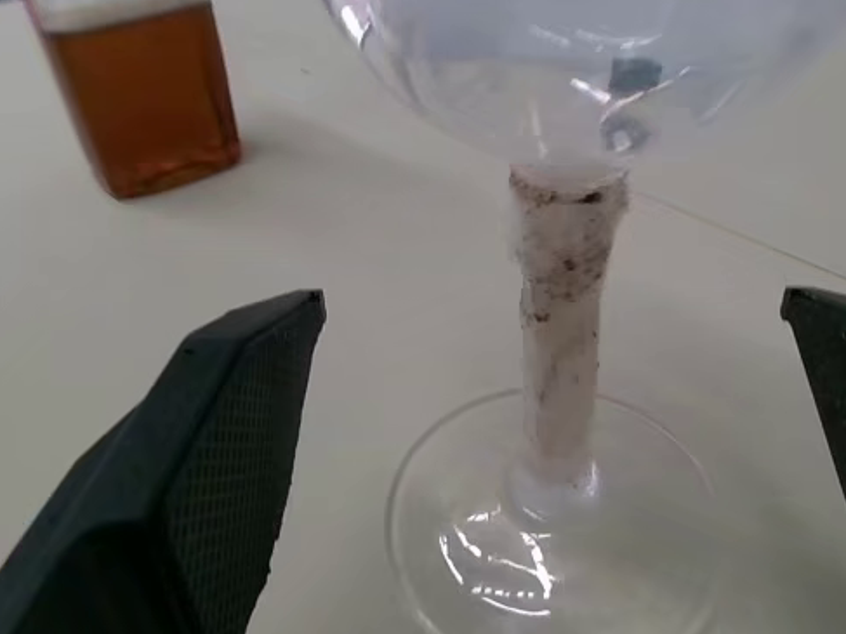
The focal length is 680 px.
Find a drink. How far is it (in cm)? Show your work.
Pixel: (145, 85)
Edge pixels: (128, 21), (160, 190)
Size in pixels = sqrt((160 - 128)**2 + (190 - 21)**2) = 172 px
Actual size ~ 6.6 cm
Distance = focal length * actual size / size in pixels = 680 * 6.6 / 172 = 26.1 cm
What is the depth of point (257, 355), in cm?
7.5
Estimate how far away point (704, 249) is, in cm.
22.7
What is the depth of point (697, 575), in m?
0.13
